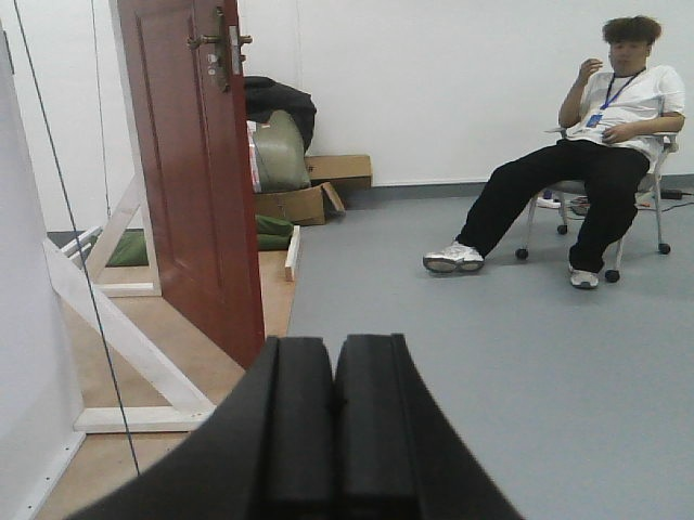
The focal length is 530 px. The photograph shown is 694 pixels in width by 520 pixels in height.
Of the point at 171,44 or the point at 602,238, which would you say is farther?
the point at 602,238

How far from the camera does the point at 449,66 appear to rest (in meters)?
3.610

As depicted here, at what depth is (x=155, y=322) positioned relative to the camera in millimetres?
2196

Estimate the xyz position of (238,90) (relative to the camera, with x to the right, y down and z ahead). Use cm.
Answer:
(-26.6, -40.3, 148.4)

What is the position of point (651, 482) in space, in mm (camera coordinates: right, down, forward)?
(762, 594, 1307)

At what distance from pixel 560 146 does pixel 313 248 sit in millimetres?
1355

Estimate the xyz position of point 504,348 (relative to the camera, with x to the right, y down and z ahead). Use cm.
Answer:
(60.3, 39.7, 192.0)

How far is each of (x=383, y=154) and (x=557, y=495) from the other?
2818mm

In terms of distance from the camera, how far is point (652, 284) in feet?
7.848

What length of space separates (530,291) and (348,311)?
806 mm

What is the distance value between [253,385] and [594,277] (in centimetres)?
254.3

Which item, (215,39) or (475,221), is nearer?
(215,39)

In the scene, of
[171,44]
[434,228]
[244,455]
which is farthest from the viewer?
[434,228]

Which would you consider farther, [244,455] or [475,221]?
[475,221]

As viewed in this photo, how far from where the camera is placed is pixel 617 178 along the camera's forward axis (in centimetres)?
222.2

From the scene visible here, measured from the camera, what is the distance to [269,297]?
7.791 feet

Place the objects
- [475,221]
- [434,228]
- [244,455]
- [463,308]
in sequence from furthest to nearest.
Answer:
[434,228] → [475,221] → [463,308] → [244,455]

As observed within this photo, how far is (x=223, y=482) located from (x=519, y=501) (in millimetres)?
1402

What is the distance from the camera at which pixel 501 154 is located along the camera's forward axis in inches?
150.48

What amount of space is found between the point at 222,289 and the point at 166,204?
0.493 meters

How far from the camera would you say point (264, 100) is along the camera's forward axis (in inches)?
134.91

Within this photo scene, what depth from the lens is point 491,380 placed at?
1.737 meters

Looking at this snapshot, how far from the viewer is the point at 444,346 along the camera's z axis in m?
1.954
